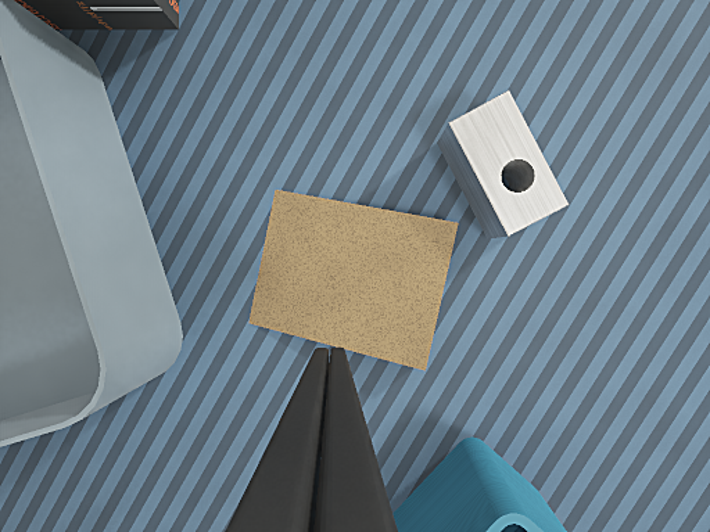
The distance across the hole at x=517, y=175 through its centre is 17 millimetres.
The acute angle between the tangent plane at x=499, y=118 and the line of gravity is 90°.
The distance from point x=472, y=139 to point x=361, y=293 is 101 millimetres.
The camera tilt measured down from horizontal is 87°.
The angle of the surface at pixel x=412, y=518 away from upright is 0°.
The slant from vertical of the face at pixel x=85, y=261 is 0°.
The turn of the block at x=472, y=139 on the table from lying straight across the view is 62°.
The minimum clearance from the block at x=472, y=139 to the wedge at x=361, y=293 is 15 millimetres.
